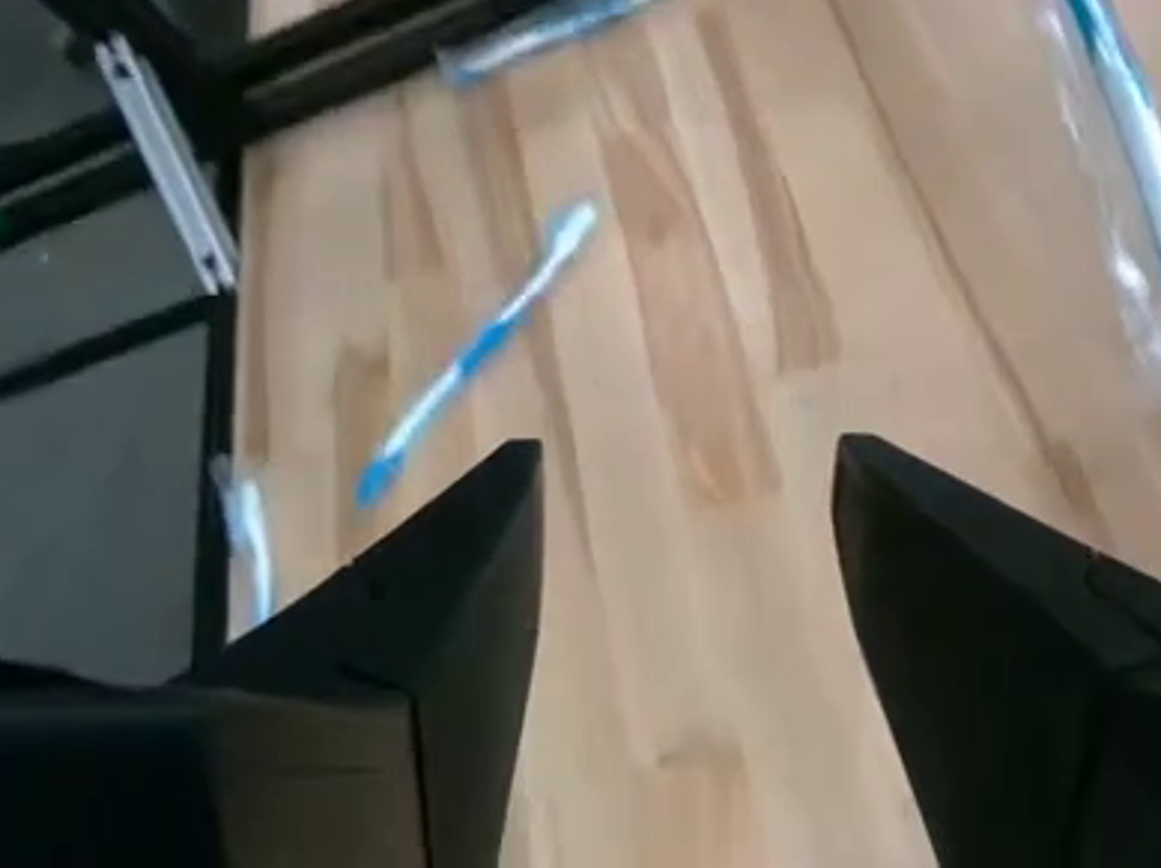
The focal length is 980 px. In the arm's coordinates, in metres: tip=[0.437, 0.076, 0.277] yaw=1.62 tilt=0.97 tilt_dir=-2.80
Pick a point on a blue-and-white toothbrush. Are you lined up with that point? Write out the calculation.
Blue-and-white toothbrush: at (571, 228)
Where the gripper would land if it went straight down: (964, 775)
Offset right in the image ~ -0.146 m
Offset up in the image ~ 0.263 m
Image right, in the arm's axes = (cos(yaw), sin(yaw)) = (cos(1.62), sin(1.62)) = (-0.049, 0.999)
Image up, in the arm's axes = (-sin(yaw), cos(yaw)) = (-0.999, -0.049)
Move = offset right * image right + offset up * image up = -0.146 * (-0.049, 0.999) + 0.263 * (-0.999, -0.049) = (-0.256, -0.159) m
New position = tip + move = (0.437, 0.076) + (-0.256, -0.159) = (0.181, -0.083) m
Distance to move = sqrt((-0.256)**2 + (-0.159)**2) = 0.301 m
Lined up (within 0.02 m)? 0.301 >= 0.02, so no
